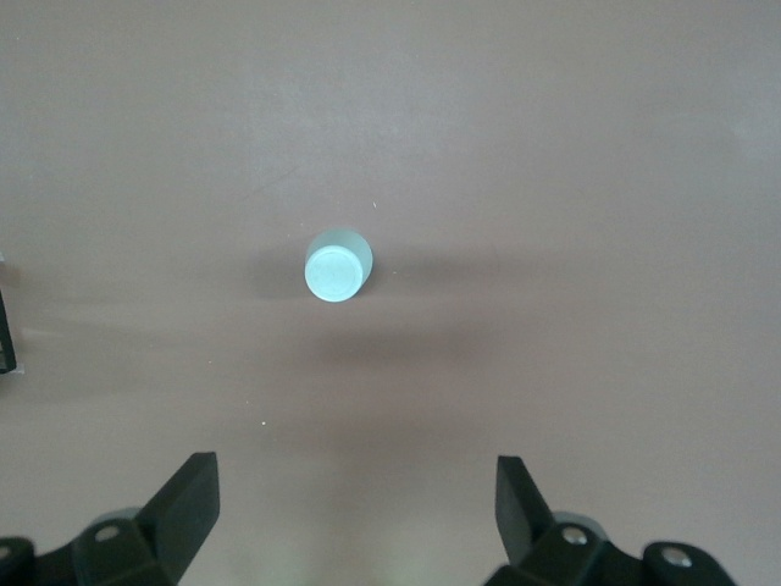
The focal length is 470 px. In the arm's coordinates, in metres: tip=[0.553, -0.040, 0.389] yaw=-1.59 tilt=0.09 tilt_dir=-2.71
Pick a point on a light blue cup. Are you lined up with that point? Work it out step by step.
Light blue cup: at (339, 259)
Going straight down, the gripper lands at: (367, 279)
Error right in the image ≈ -0.025 m
Error up in the image ≈ 0.035 m
Image right, in the arm's axes = (cos(yaw), sin(yaw)) = (cos(-1.59), sin(-1.59)) = (-0.019, -1.000)
Image up, in the arm's axes = (-sin(yaw), cos(yaw)) = (1.000, -0.019)
Move = error right × image right + error up × image up = -0.025 × (-0.019, -1.000) + 0.035 × (1.000, -0.019) = (0.035, 0.024) m
Goal = tip + move = (0.553, -0.040) + (0.035, 0.024) = (0.588, -0.016) m
Distance to move = √(0.035² + 0.024²) = 0.042 m
Lined up (within 0.02 m)? 0.042 ≥ 0.02, so no
